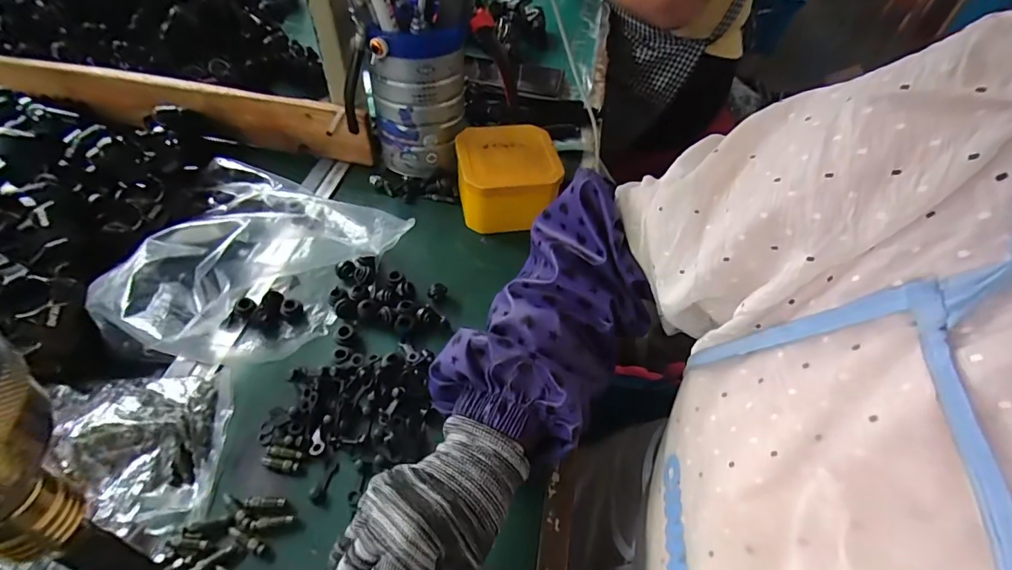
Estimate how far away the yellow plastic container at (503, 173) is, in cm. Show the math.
Opposite edges: (457, 173), (564, 173)
Real span ≈ 11.2 cm
Span in the image = 564 - 457 = 107 px
Focal length ≈ 470 px
Depth = focal length · real span / span in the image = 470 · 11.2 / 107 = 49.2 cm
